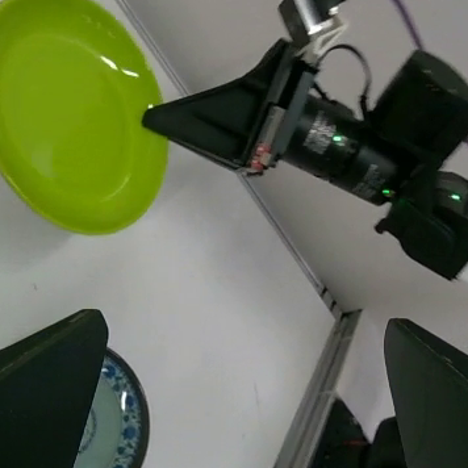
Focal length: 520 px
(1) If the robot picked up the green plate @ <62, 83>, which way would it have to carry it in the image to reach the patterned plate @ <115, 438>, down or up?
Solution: Down
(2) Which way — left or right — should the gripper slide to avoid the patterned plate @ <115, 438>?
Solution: Right
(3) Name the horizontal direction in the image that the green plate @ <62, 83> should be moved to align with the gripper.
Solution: Right
